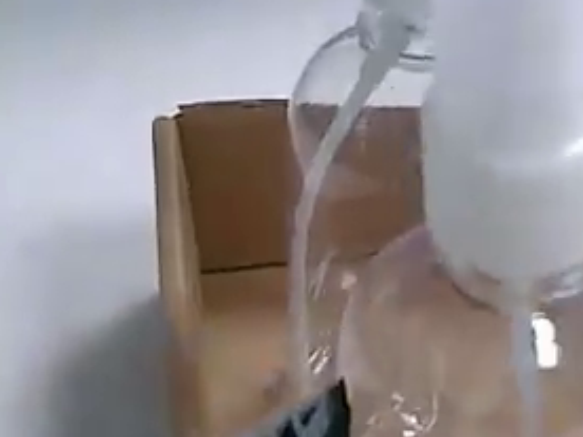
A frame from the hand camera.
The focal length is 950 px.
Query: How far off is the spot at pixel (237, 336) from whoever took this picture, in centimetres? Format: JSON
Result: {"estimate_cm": 23.5}
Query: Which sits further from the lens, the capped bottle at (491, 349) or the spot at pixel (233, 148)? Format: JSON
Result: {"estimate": "spot at pixel (233, 148)"}
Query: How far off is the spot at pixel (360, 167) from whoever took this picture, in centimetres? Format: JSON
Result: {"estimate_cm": 17.5}
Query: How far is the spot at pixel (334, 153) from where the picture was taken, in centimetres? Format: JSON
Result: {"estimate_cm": 17.5}
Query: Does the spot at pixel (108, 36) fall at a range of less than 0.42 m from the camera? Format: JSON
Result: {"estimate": true}
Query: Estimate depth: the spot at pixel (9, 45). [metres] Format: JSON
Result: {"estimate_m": 0.323}
